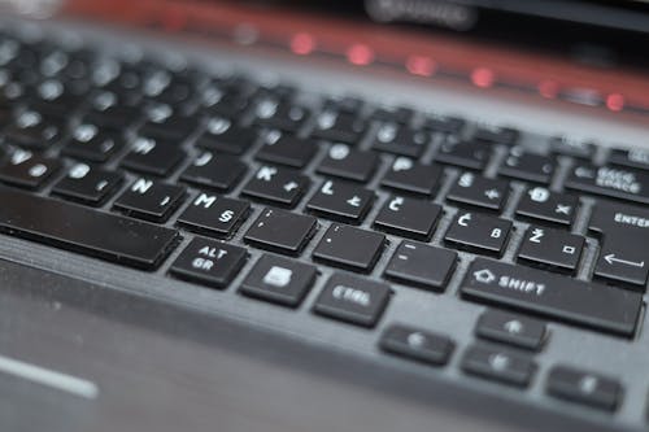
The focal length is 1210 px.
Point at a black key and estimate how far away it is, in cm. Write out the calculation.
Location: (553, 296)
Opposite edges: (466, 276), (639, 314)
Apparent size = √((639 − 466)² + (314 − 276)²) = 177 px
True size ≈ 4.2 cm
Distance = focal length × true size ÷ apparent size = 1210 × 4.2 ÷ 177 = 28.7 cm
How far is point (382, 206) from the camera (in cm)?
32.1
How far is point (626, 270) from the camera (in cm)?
29.6
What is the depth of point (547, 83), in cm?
38.6
